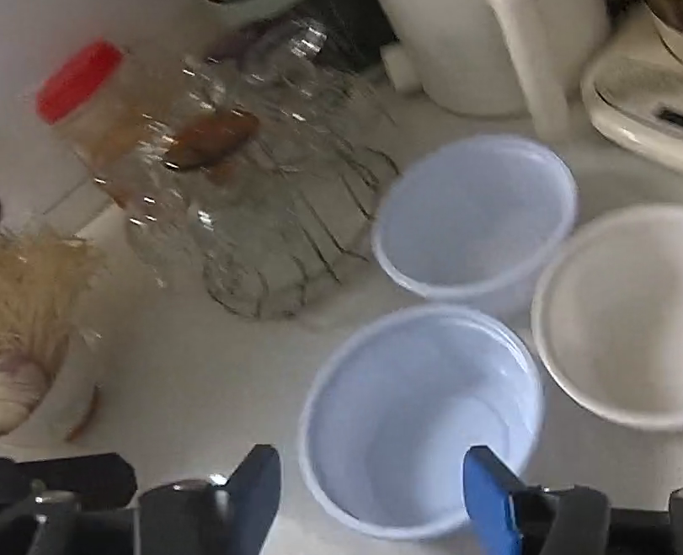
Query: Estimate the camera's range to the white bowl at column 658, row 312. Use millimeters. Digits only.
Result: 296
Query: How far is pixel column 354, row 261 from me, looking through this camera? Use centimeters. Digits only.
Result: 42.7
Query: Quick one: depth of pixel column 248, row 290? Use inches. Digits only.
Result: 17.8
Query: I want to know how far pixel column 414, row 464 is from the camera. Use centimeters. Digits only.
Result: 31.5
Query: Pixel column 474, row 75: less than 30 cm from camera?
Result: no
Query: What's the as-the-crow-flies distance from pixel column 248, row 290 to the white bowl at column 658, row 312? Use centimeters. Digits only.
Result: 28.2
